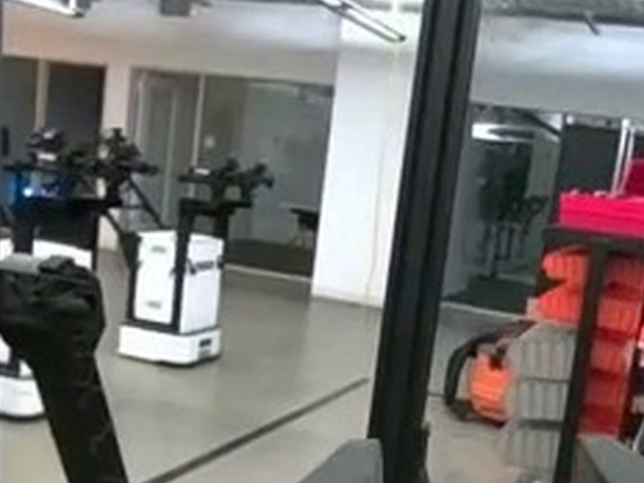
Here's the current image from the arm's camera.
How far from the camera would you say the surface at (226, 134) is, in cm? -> Roughly 539.9 cm from the viewpoint.
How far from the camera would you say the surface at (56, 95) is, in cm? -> Roughly 536.8 cm from the viewpoint.
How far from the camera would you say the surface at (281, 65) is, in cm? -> Roughly 533.9 cm from the viewpoint.
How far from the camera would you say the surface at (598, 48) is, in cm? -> Roughly 484.2 cm from the viewpoint.
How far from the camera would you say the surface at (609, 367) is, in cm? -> Roughly 249.4 cm from the viewpoint.
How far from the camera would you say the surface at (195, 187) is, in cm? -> Roughly 491.6 cm from the viewpoint.
